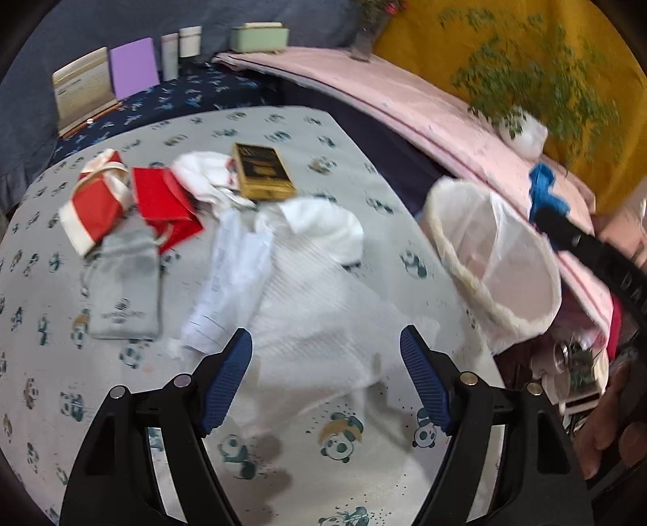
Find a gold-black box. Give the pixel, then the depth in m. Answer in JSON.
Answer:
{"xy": [263, 172], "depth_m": 0.239}

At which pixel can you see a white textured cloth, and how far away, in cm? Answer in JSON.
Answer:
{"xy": [324, 308], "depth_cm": 19.1}

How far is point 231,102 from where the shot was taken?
0.57m

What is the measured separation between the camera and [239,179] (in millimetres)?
226

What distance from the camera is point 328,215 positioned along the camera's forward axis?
0.18m

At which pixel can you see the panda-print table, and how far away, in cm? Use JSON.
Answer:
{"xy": [283, 445], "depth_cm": 12.8}

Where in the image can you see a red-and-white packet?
(97, 202)

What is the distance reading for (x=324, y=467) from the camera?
0.403 ft

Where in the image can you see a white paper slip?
[231,275]

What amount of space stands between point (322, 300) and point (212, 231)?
0.12 meters

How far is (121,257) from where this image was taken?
0.547 ft

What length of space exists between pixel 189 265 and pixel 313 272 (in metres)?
0.11

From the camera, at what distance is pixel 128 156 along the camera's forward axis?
0.859ft

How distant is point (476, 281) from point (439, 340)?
77 mm

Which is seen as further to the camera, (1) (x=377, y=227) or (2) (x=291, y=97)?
(2) (x=291, y=97)

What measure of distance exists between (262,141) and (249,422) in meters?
0.33

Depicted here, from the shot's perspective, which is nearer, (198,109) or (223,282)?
(223,282)

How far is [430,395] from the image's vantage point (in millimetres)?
74

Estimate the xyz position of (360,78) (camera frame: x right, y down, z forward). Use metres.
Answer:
(0.101, -0.519, 0.557)

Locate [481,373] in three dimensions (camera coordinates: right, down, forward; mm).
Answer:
(141, 99, 175)

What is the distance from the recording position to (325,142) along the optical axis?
0.34 m

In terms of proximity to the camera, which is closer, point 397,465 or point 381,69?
point 397,465

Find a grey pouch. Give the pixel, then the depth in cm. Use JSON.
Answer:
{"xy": [125, 291], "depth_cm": 16.1}
